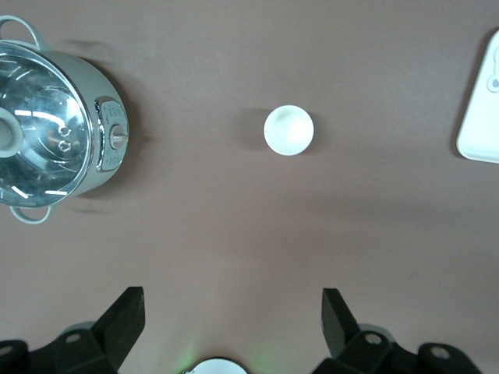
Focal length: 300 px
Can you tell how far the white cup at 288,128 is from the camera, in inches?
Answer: Roughly 20.1 inches from the viewpoint.
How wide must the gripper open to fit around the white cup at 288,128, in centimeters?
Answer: 7.9 centimeters wide.
